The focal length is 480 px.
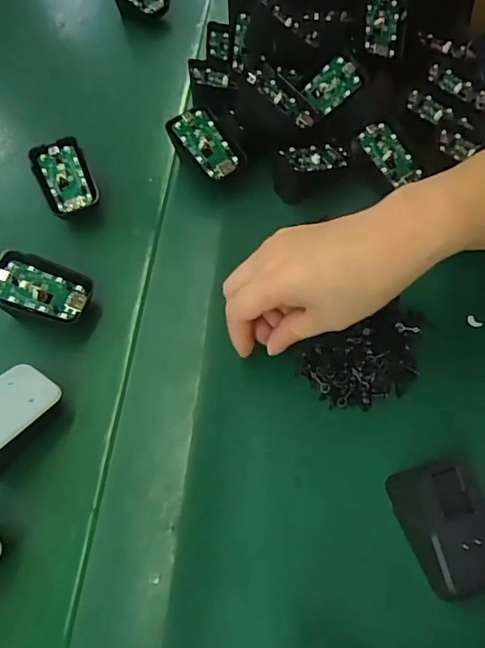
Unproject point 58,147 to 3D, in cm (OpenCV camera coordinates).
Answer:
(-15.6, -15.0, 40.6)

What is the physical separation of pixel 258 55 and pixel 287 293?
288 mm

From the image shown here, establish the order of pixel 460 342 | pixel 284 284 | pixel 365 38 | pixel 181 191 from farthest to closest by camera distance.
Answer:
1. pixel 365 38
2. pixel 181 191
3. pixel 460 342
4. pixel 284 284

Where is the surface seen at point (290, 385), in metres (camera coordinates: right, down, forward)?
(0.032, 0.041, 0.321)

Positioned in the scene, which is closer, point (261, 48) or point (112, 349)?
point (112, 349)

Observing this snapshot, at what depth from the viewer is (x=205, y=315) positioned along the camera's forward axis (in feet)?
1.144

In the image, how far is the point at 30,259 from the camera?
35.0 cm

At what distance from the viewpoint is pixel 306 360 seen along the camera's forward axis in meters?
0.330

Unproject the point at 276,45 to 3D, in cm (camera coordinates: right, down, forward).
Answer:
(3.0, -24.4, 42.0)

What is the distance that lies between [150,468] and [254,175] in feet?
0.819

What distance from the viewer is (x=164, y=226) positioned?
1.289ft

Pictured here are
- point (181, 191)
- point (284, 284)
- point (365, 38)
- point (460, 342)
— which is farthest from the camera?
point (365, 38)

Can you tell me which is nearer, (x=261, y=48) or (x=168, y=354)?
(x=168, y=354)

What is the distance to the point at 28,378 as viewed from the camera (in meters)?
0.308

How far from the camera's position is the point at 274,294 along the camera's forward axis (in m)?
0.265

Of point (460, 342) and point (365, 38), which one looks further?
point (365, 38)

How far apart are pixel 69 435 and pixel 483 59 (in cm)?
108.2

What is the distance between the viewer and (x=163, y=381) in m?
0.327

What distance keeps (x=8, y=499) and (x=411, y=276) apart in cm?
27.5

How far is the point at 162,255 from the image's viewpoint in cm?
38.6

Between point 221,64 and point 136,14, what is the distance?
178 millimetres

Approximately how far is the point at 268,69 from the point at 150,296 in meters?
0.212

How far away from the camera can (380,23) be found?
0.437 metres
